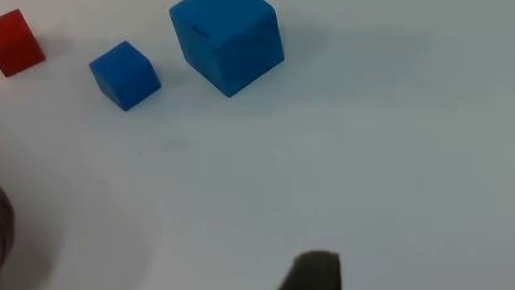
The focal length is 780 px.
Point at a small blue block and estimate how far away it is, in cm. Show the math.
Pixel: (123, 72)
Endpoints: (109, 51), (141, 100)
Apparent size = √((141 - 109)² + (100 - 51)²) = 59 px
True size ≈ 3.7 cm
Depth = focal length · true size / apparent size = 780 · 3.7 / 59 = 48.9 cm
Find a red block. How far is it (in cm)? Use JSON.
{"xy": [14, 50], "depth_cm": 52.5}
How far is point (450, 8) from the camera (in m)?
0.559
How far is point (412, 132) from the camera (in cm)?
48.7
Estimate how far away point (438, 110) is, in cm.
49.7
